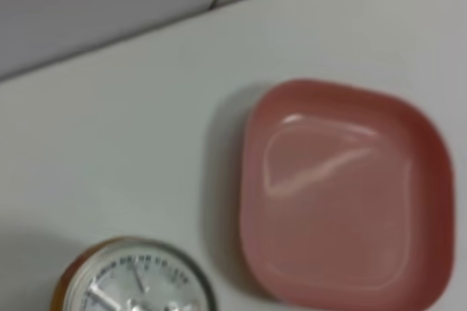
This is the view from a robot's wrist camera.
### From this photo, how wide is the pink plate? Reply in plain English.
The pink plate measures 129mm across.

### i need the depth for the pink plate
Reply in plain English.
Seen from the camera, the pink plate lies at a depth of 360mm.

